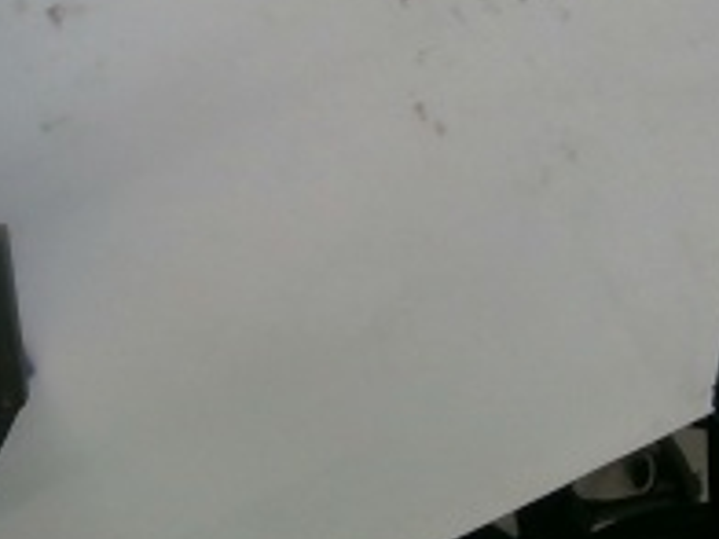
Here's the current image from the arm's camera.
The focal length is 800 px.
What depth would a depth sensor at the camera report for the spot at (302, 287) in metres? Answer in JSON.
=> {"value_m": 0.340}
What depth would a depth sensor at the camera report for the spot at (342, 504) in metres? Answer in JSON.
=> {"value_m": 0.350}
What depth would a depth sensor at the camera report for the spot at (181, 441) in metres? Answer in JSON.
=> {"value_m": 0.343}
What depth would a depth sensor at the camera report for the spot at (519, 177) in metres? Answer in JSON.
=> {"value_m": 0.343}
